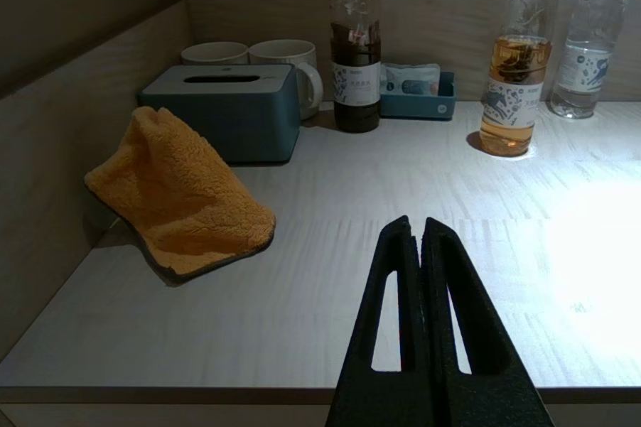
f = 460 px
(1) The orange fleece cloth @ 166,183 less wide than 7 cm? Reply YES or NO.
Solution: NO
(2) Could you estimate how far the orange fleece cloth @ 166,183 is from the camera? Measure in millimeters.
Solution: 398 mm, roughly.
